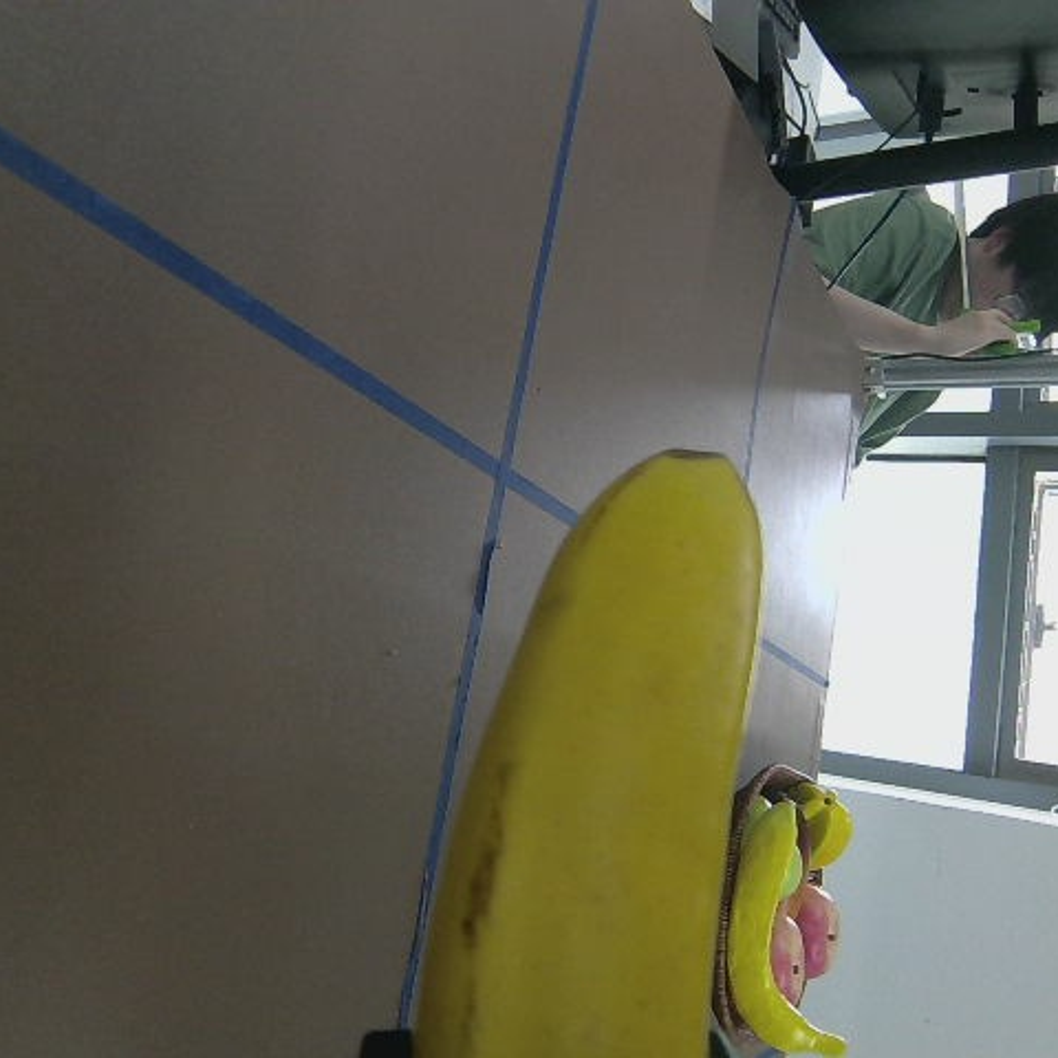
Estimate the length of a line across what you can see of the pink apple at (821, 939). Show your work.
Actual span ~ 8.2 cm
Opposite edges: (810, 885), (828, 972)
Span in pixels = sqrt((828 - 810)**2 + (972 - 885)**2) = 89 px
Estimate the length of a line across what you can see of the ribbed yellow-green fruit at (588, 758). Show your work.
Actual span ~ 3.9 cm
Opposite edges: (482, 745), (734, 777)
Span in pixels = sqrt((734 - 482)**2 + (777 - 745)**2) = 254 px
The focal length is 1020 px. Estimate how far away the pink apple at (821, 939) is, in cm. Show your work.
Distance from the camera = focal length * actual span / span in pixels = 1020 * 8.2 / 89 = 94.0 cm
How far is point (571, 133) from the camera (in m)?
0.589
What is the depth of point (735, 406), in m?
0.864
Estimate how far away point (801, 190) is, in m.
1.063
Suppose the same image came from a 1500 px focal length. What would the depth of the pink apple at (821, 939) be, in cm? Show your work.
Distance from the camera = focal length * actual span / span in pixels = 1500 * 8.2 / 89 = 138.2 cm
